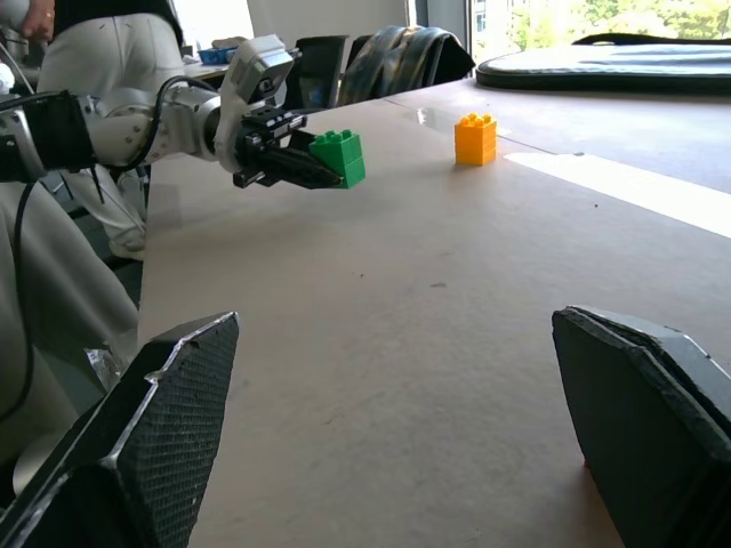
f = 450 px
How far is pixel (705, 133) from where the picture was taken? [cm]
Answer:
Around 43 cm.
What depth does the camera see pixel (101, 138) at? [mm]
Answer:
Maybe 382 mm.
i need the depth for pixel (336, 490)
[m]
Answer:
About 0.17 m from the camera.
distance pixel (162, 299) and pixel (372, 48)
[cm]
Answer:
Straight line: 113 cm.
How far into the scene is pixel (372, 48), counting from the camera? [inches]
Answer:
I'd say 48 in.
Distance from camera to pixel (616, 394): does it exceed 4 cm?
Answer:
yes
